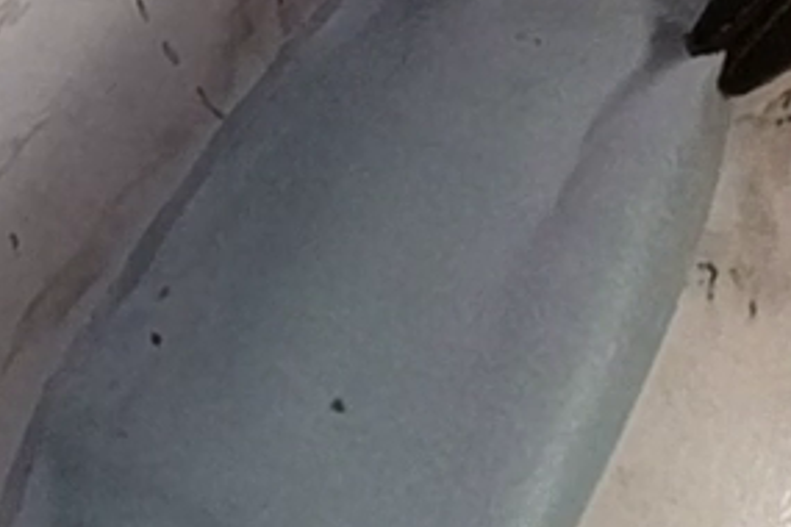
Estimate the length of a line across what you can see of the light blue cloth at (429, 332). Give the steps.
Actual span ≈ 6.4 cm
Edges: (173, 205), (620, 428)
Apparent span = √((620 − 173)² + (428 − 205)²) = 500 px
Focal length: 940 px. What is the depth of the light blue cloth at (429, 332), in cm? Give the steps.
Depth = focal length × actual span / apparent span = 940 × 6.4 / 500 = 12.0 cm
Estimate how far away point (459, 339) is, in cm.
11.2
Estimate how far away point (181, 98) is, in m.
0.13
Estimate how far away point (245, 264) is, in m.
0.12
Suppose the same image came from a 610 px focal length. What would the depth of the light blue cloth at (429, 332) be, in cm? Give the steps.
Depth = focal length × actual span / apparent span = 610 × 6.4 / 500 = 7.8 cm
